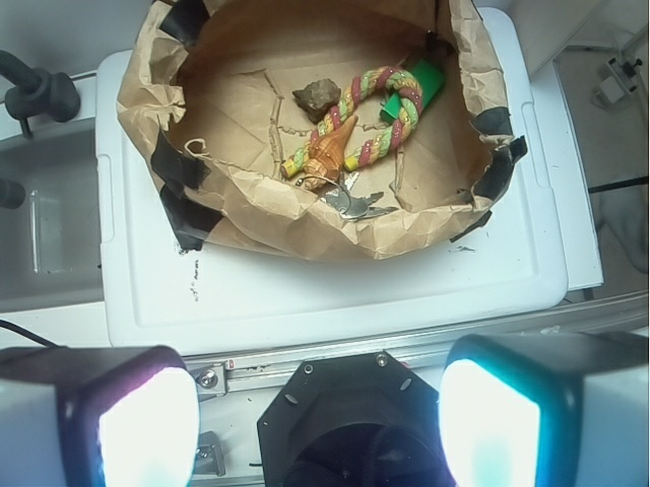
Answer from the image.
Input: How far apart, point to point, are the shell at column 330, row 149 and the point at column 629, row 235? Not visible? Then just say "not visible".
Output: 711 millimetres
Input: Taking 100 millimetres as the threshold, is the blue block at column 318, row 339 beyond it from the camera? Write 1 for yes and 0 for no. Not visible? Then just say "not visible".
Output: not visible
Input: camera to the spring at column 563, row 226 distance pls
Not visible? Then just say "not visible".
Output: not visible
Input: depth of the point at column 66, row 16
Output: 279 millimetres
